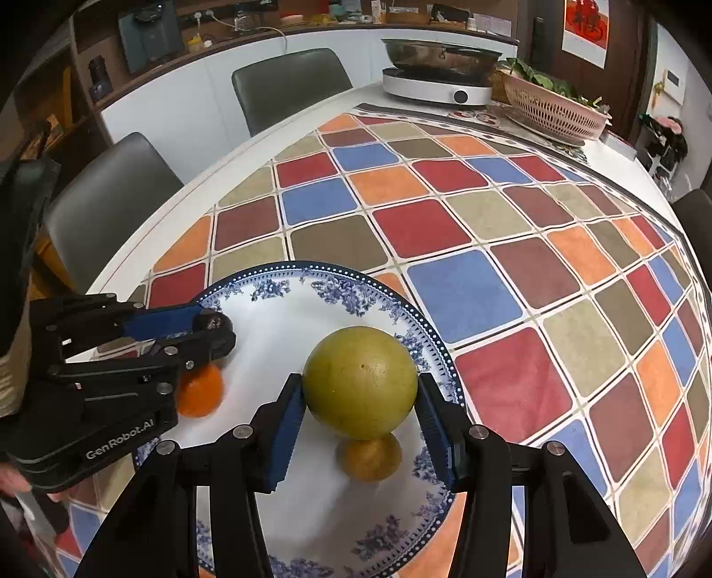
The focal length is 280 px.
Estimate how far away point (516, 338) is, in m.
0.166
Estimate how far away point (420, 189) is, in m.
0.262
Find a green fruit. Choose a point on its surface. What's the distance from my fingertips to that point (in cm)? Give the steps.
Where the fingertips would meet: at (362, 382), depth ≈ 12.9 cm
Green fruit: at (359, 384), depth ≈ 9.8 cm
Forward = object depth − fingertip depth = 9.8 − 12.9 = -3.1 cm
Right of the fingertips ≈ -0.1 cm
Down from the fingertips ≈ -0.8 cm
Straight-line distance = √(forward² + right² + down²) = √((-3.1)² + (-0.1)² + (-0.8)²) = 3.2 cm
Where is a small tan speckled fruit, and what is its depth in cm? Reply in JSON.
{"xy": [367, 460], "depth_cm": 11.3}
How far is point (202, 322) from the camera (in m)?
0.152
